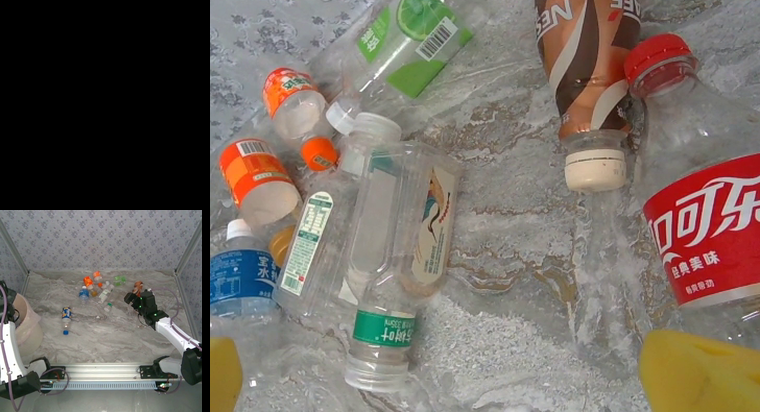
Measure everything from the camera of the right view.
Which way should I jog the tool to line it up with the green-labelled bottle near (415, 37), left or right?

Left

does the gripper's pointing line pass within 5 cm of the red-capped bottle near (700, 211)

No

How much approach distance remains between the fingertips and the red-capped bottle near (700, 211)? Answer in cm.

6.8 cm

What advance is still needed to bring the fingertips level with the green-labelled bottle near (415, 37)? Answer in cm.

26.1 cm

